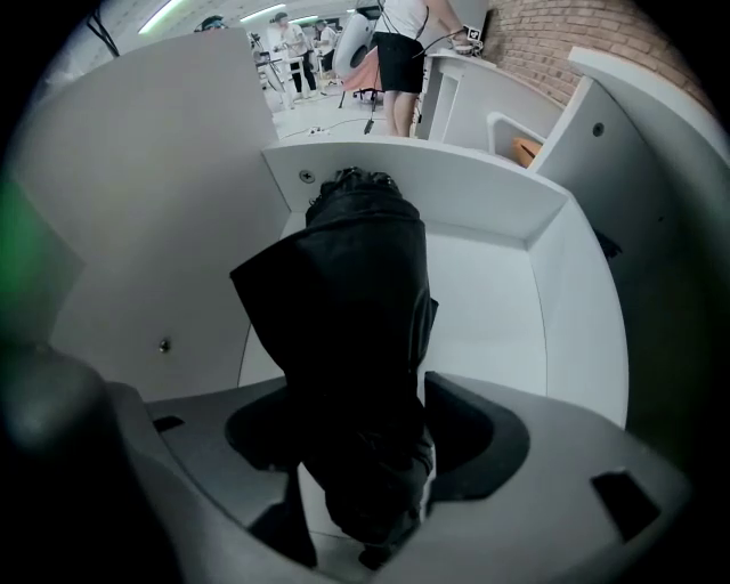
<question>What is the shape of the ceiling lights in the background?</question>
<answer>The ceiling lights are long, narrow and straight.</answer>
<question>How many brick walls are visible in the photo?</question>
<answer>One brick wall</answer>
<question>I'm trying to tell which is farther from the camera, the point at x=353, y=185 or the point at x=440, y=330.</question>
<answer>point at x=440, y=330</answer>
<question>Camera-to-point at x=347, y=194 range in mm? A rough figure will do.</question>
<answer>101</answer>
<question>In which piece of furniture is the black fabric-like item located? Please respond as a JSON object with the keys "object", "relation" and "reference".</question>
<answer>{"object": "black fabric-like item", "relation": "in", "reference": "white drawer"}</answer>
